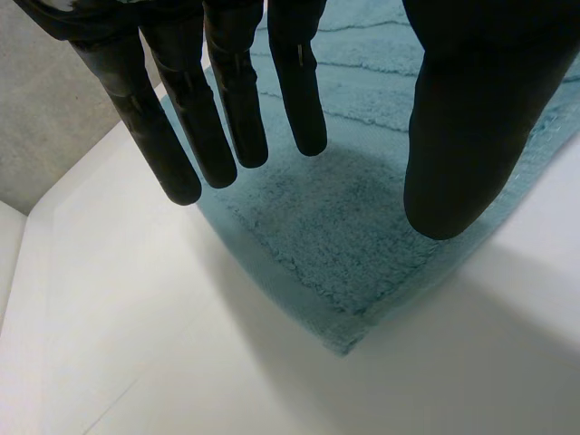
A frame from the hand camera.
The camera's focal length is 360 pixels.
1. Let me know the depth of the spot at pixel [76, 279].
about 0.303 meters
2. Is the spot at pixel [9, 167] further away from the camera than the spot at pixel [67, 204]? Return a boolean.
true
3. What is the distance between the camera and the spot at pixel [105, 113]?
about 0.596 meters
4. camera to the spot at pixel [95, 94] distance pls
about 0.579 meters
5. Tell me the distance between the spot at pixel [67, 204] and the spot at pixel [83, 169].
about 0.108 meters
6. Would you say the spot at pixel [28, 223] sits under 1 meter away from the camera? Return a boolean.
true
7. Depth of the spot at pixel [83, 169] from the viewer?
about 0.543 meters
